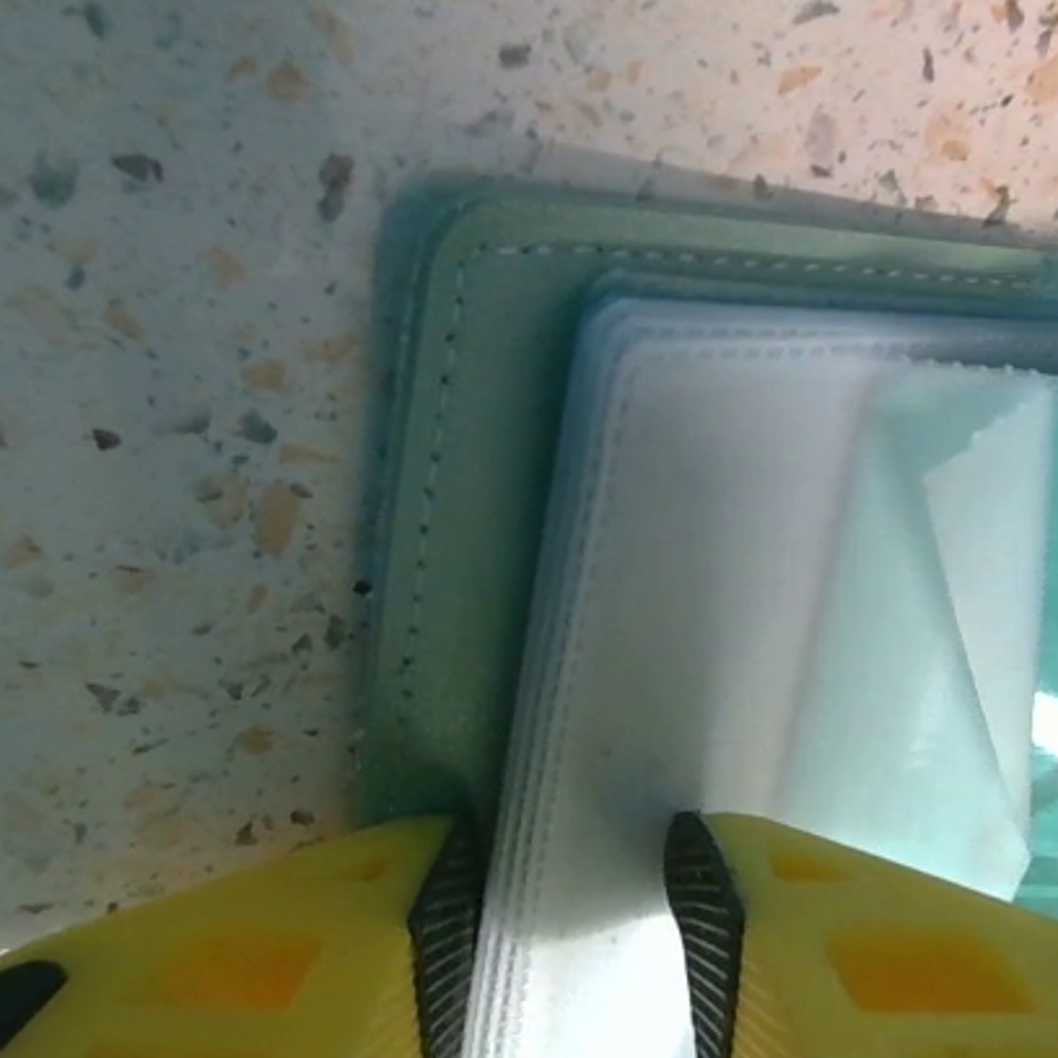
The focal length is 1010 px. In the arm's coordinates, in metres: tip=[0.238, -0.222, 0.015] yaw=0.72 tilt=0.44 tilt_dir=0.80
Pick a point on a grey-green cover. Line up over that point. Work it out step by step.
Grey-green cover: at (439, 522)
Spot straight below the gripper: (576, 862)
Gap right in the picture ≈ -0.009 m
Gap up in the picture ≈ 0.035 m
Picture right, in the arm's axes = (cos(yaw), sin(yaw)) = (cos(0.72), sin(0.72)) = (0.752, 0.659)
Picture up, in the arm's axes = (-sin(yaw), cos(yaw)) = (-0.659, 0.752)
Move = gap right * picture right + gap up * picture up = -0.009 * (0.752, 0.659) + 0.035 * (-0.659, 0.752) = (-0.030, 0.020) m
Goal = tip + move = (0.238, -0.222) + (-0.030, 0.020) = (0.208, -0.202) m
Length of the move = sqrt((-0.030)^2 + 0.020^2) = 0.036 m
Lined up before moving (within 0.02 m)? 0.036 >= 0.02, so no
